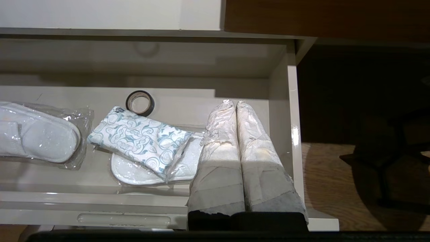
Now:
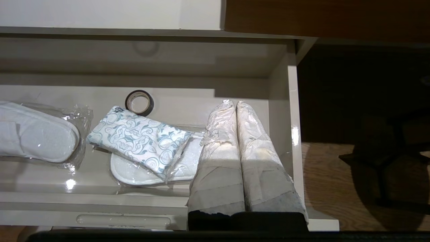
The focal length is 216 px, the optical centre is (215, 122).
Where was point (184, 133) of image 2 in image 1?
[184, 133]
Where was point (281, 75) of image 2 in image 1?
[280, 75]
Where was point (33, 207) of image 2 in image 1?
[34, 206]
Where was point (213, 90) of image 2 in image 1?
[213, 90]
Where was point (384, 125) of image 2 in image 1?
[385, 125]
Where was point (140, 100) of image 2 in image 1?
[141, 100]
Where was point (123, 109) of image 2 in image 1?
[124, 110]
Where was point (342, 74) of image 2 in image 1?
[342, 74]
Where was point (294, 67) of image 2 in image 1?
[294, 67]
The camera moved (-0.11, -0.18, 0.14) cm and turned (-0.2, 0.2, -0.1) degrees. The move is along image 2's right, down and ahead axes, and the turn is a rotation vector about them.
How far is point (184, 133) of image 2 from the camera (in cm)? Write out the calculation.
Same point in image 1: (184, 133)
Lens distortion: small
Corrected for the turn = (184, 133) rotated by (0.2, -0.2, 0.1) degrees = (183, 132)
Parallax in x = 183 - 184 = -1 px, too small to triangulate
Depth by eye ~ 43.4 cm
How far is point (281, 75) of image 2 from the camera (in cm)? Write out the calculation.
Same point in image 1: (280, 75)
Lens distortion: small
Corrected for the turn = (280, 75) rotated by (0.2, -0.2, 0.1) degrees = (279, 74)
Parallax in x = 279 - 281 = -2 px, too small to triangulate
Depth by eye ~ 42.6 cm
